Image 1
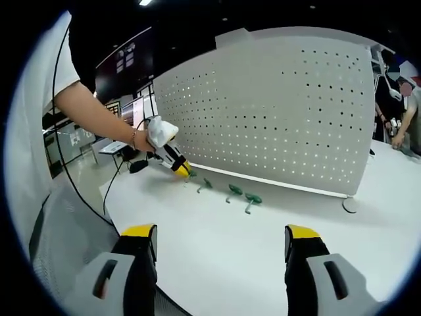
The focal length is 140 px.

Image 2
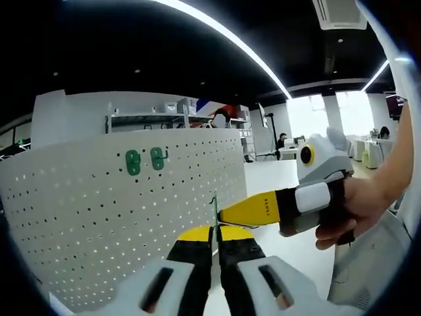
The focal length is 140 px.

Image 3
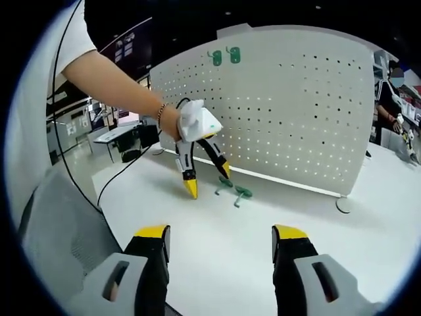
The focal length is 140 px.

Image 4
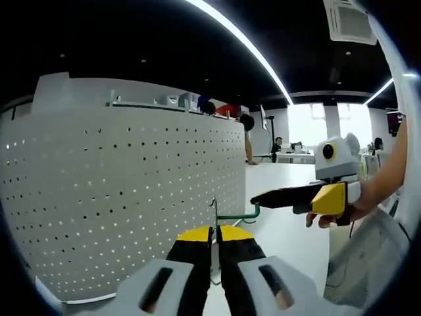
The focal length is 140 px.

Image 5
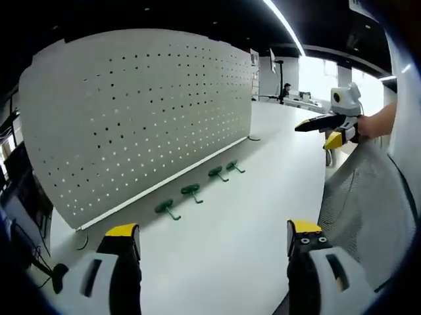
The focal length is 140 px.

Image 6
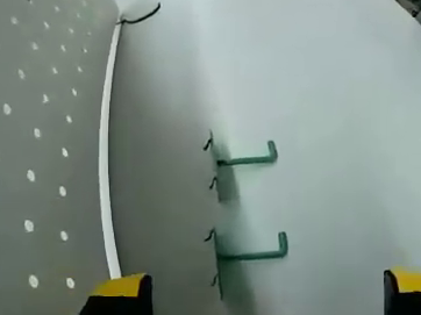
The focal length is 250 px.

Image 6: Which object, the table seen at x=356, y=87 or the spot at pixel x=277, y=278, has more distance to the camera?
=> The table seen at x=356, y=87
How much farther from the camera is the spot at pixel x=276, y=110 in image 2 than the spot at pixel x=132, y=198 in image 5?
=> 475.7 centimeters
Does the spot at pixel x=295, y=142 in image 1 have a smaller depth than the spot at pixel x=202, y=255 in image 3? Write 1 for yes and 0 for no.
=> 0
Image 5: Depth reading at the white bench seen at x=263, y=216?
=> Approximately 24.3 centimeters
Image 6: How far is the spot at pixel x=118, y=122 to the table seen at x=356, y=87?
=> Approximately 19.9 centimeters
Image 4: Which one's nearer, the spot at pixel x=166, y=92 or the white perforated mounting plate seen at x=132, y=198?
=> The white perforated mounting plate seen at x=132, y=198
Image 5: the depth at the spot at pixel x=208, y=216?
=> Approximately 25.4 centimeters
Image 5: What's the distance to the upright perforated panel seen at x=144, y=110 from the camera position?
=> Approximately 24.7 centimeters
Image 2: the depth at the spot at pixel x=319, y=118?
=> Approximately 399.5 centimeters
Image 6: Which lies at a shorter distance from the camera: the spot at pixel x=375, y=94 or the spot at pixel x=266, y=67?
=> The spot at pixel x=375, y=94
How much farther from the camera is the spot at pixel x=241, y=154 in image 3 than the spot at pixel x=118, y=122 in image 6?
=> 17.3 centimeters
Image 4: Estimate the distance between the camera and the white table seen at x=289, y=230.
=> Approximately 38.4 centimeters
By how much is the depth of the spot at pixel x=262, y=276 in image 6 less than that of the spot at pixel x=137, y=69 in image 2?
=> 179.8 centimeters
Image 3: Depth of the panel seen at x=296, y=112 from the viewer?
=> Approximately 24.6 centimeters
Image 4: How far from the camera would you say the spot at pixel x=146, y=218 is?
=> Approximately 22.6 centimeters
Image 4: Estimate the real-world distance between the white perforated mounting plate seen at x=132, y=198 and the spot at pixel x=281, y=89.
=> Approximately 411.0 centimeters
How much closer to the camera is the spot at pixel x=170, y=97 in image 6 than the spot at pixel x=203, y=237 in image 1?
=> 3.9 centimeters
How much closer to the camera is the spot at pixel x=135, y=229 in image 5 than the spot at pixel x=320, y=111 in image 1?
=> 13.0 centimeters
